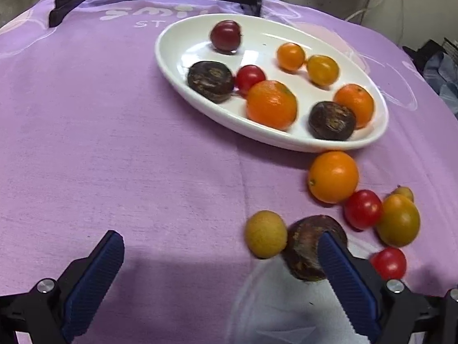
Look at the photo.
Query: Approaching the small yellow fruit at (x=265, y=231) to sweep it apart from the red tomato at (x=363, y=209): come at it from the right or left, in camera terms?
Result: right
Query: If I drag the red tomato at (x=363, y=209) straight toward the small yellow fruit at (x=265, y=231), which way does it move in the image, right or left?
Result: left
